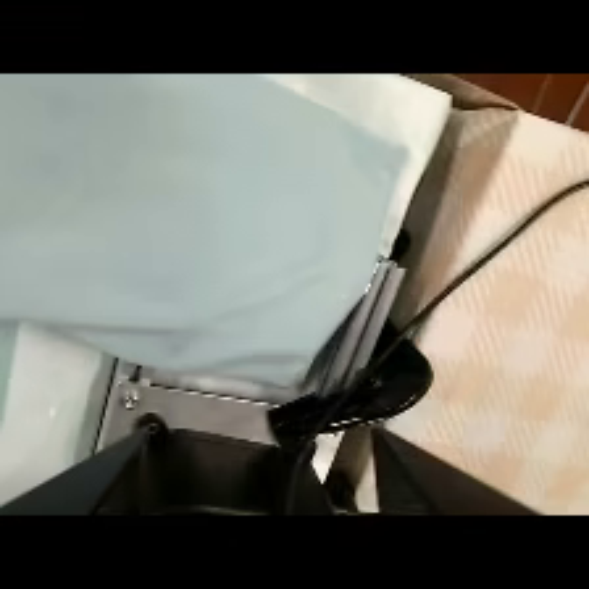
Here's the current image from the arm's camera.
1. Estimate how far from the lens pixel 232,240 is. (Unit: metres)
Pixel 232,240 sits about 0.367 m away.
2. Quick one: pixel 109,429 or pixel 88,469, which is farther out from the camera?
I'd go with pixel 109,429.
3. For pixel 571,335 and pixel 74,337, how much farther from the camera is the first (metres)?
Close to 0.108 m.
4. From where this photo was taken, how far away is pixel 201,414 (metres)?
About 0.420 m from the camera.
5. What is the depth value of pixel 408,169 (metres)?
Its depth is about 0.400 m.
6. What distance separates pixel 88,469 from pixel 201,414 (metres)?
They're about 0.264 m apart.
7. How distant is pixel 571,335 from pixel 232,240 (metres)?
Straight line: 0.297 m.
